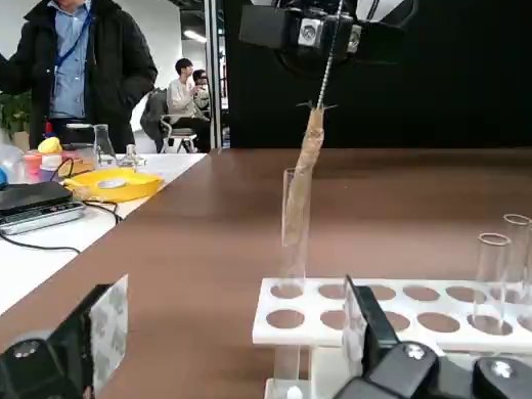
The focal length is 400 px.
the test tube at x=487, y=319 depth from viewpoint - 23 cm
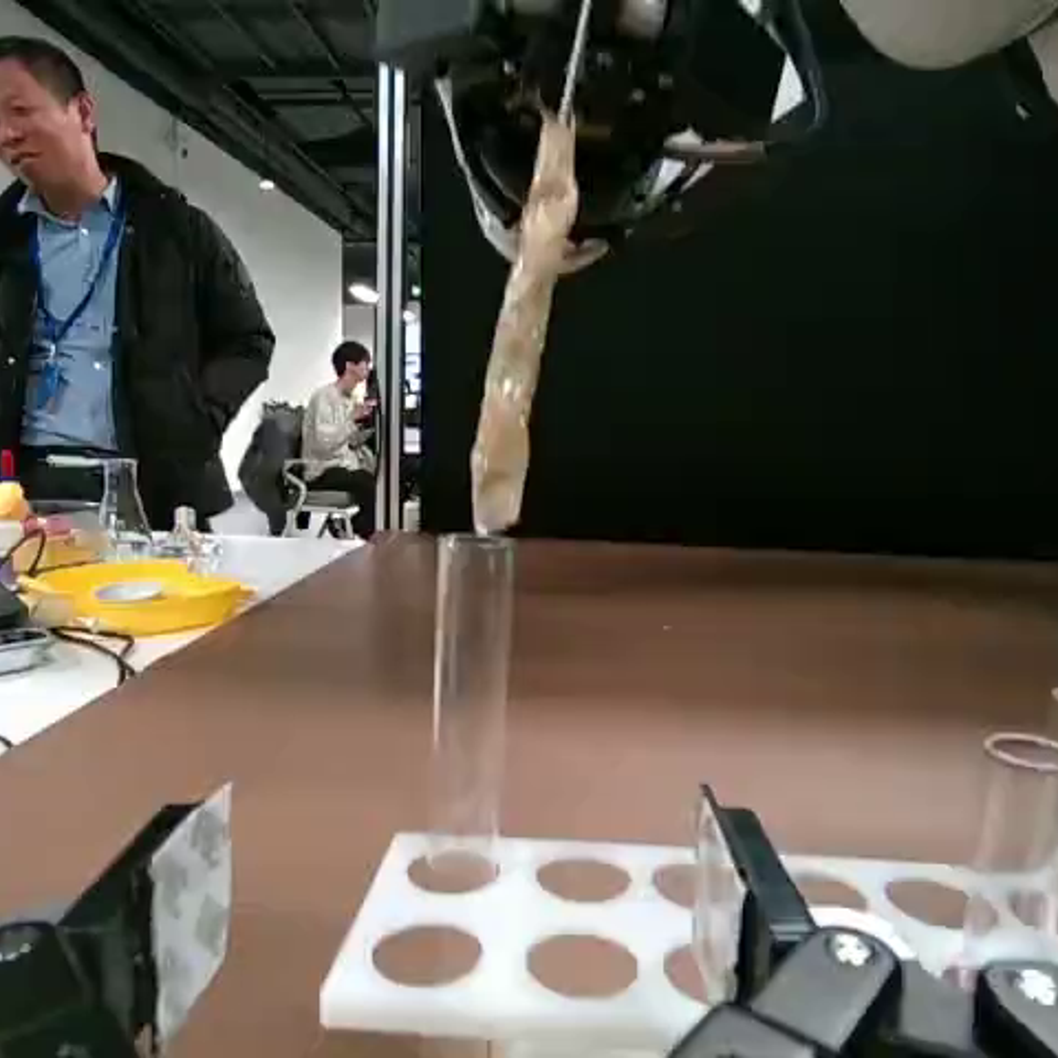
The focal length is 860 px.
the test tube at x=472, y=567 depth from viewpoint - 21 cm
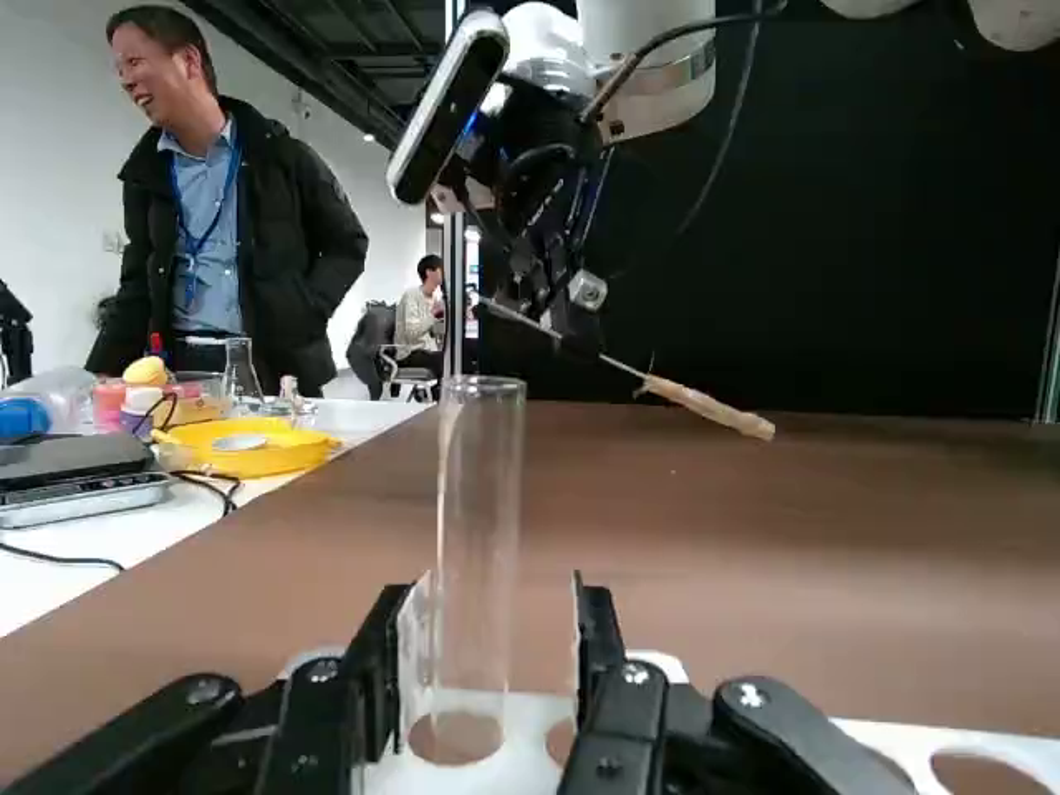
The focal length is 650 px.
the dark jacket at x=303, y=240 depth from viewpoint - 134 cm
